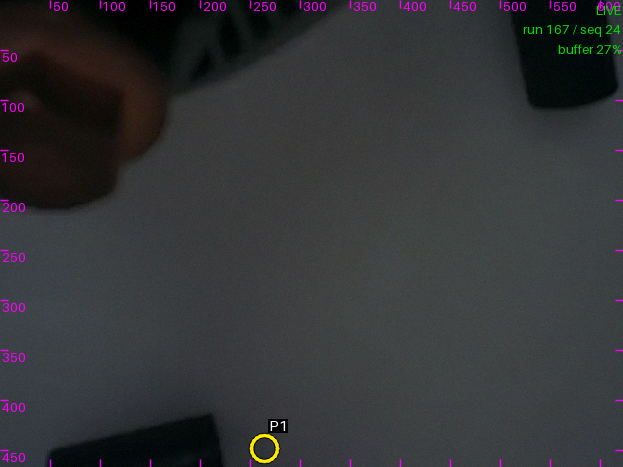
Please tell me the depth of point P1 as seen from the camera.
From the lens, point P1 is about 0.211 meters away.
